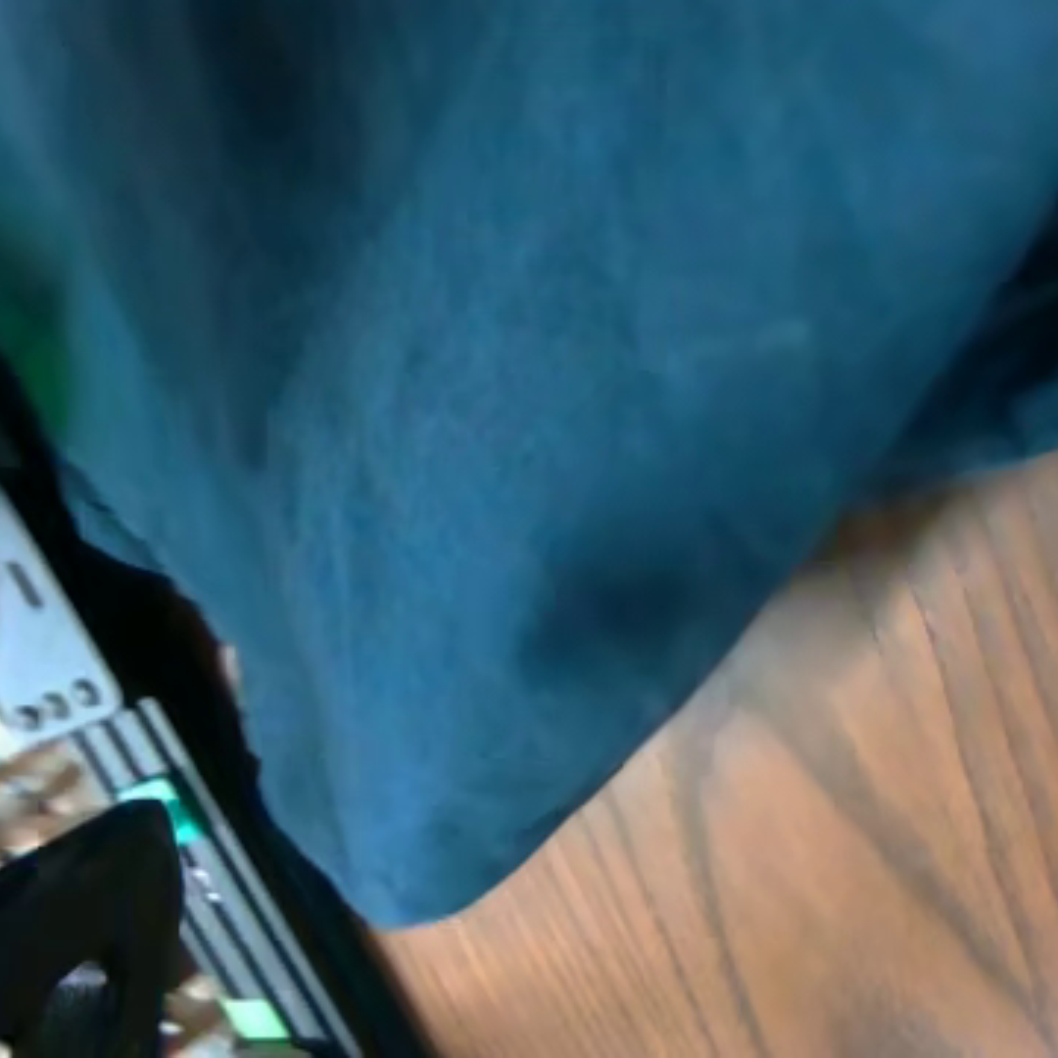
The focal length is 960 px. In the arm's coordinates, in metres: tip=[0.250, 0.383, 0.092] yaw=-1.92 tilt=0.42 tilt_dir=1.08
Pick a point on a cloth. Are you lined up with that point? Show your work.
Cloth: at (568, 310)
Going straight down, the gripper lands at: (866, 525)
Gap right in the image ≈ -0.020 m
Gap up in the image ≈ 0.050 m
Image right, in the arm's axes = (cos(yaw), sin(yaw)) = (cos(-1.92), sin(-1.92)) = (-0.342, -0.940)
Image up, in the arm's axes = (-sin(yaw), cos(yaw)) = (0.940, -0.342)
Move = gap right × image right + gap up × image up = -0.020 × (-0.342, -0.940) + 0.050 × (0.940, -0.342) = (0.054, 0.002) m
Goal = tip + move = (0.250, 0.383) + (0.054, 0.002) = (0.304, 0.385) m
Distance to move = √(0.054² + 0.002²) = 0.054 m
Lined up (within 0.02 m)? 0.054 ≥ 0.02, so no
